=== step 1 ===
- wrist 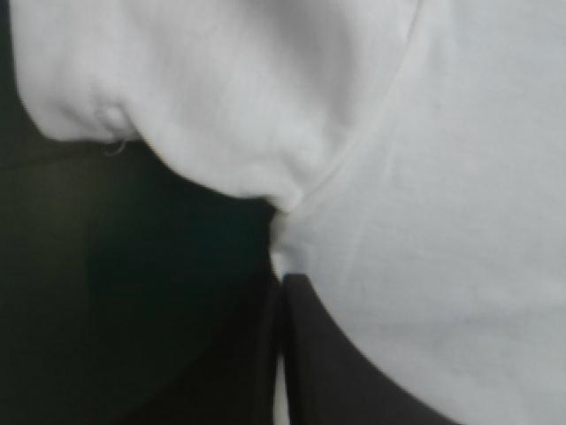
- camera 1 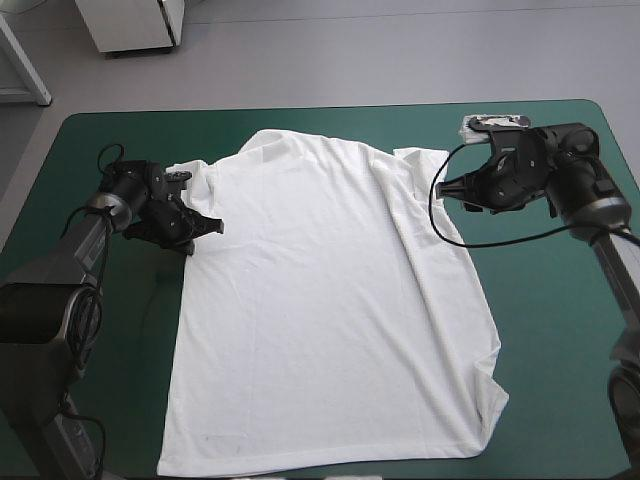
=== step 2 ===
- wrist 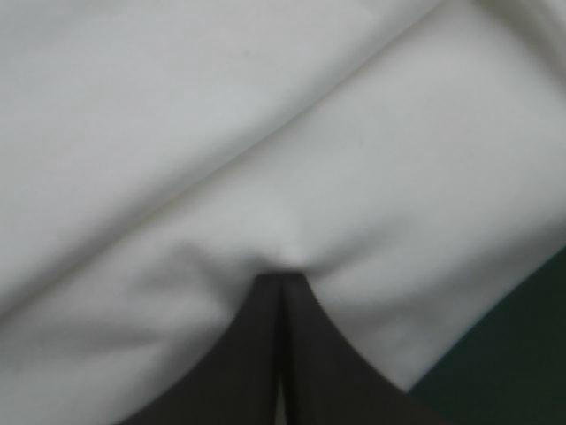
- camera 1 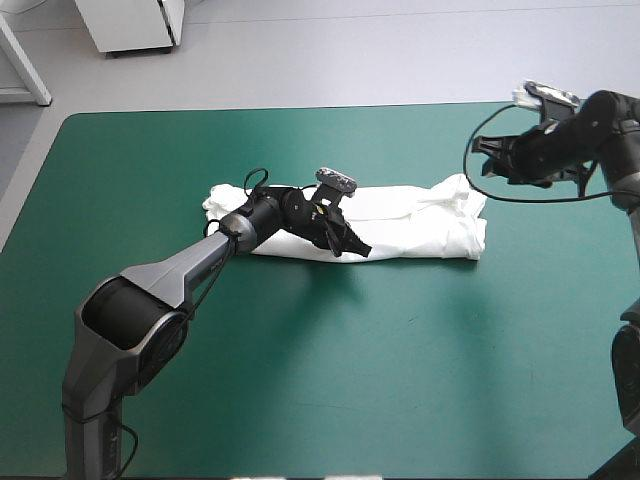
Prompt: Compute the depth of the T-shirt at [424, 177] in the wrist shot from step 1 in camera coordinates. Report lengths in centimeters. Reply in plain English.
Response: It's roughly 11.7 cm from the lens.

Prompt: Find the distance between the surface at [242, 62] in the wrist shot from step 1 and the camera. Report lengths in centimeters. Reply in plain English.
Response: I'd estimate 10.2 cm.

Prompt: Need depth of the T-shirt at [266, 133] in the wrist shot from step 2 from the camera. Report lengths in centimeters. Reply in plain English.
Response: About 12.1 cm from the camera.

